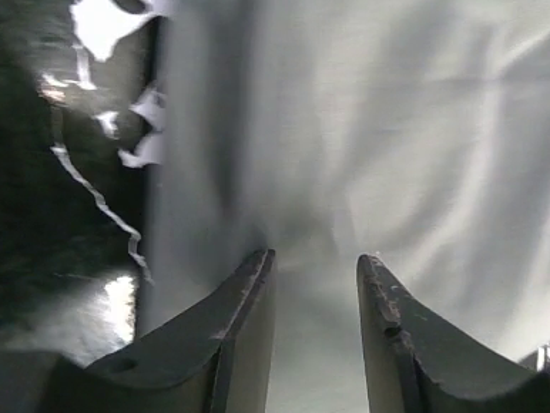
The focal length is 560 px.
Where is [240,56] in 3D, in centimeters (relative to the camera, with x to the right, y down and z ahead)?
(-0.9, -4.1, 15.1)

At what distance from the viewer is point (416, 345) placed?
86 millimetres

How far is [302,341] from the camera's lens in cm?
18.6

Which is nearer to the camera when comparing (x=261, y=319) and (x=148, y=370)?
(x=148, y=370)

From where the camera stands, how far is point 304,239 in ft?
0.574

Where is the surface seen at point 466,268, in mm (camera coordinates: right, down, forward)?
(75, 24, 211)

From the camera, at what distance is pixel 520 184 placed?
22.0 centimetres

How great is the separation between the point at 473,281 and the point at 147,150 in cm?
13.7

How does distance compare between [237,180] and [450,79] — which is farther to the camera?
[450,79]

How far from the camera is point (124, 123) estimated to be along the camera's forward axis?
0.142m

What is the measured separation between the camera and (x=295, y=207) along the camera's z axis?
171 mm

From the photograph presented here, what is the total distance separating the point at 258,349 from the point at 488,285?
14.3cm

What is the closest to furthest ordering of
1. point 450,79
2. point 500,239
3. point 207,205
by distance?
1. point 207,205
2. point 450,79
3. point 500,239

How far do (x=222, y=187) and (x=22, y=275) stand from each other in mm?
55

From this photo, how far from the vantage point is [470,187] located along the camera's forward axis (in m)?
0.205

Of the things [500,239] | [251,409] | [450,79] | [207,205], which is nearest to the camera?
[251,409]

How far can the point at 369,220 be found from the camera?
0.608ft

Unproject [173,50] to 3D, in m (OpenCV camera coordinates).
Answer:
(-0.026, -0.040, 0.143)

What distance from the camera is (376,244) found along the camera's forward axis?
189 mm

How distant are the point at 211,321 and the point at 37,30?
0.254ft

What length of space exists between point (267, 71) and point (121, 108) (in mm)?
40

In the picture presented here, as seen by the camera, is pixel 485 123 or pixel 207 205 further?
pixel 485 123

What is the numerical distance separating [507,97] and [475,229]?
0.054 meters
